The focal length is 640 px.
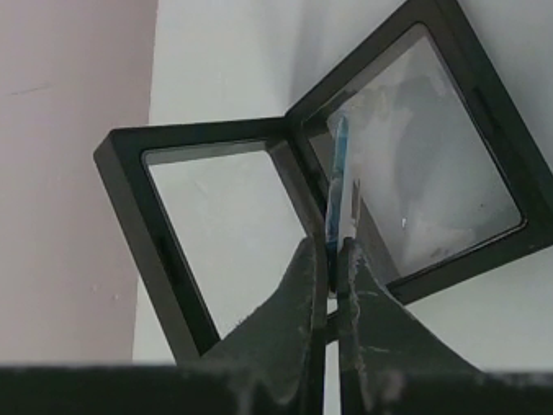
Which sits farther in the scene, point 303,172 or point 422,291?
point 303,172

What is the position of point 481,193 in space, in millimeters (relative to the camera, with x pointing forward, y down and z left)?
(157, -3, -52)

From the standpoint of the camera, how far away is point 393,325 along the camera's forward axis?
0.298 ft

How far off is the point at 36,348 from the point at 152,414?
14.71 inches

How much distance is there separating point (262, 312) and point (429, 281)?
0.288 ft

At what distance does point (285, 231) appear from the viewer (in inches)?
9.02

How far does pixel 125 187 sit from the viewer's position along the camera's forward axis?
0.158 meters

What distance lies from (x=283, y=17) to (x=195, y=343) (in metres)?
0.109

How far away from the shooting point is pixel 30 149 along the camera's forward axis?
307 millimetres

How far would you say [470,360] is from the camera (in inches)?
7.01

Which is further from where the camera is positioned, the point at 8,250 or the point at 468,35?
the point at 8,250

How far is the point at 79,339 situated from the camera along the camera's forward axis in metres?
0.395

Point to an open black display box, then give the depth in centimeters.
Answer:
(159,252), 15.5 centimeters

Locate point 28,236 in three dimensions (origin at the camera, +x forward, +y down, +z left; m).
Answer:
(0.333, 0.014, 0.122)

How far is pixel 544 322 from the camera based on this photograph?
0.156m

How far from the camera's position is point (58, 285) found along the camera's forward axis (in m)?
0.362

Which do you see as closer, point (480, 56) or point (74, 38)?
point (480, 56)

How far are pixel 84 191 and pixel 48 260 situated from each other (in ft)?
0.139
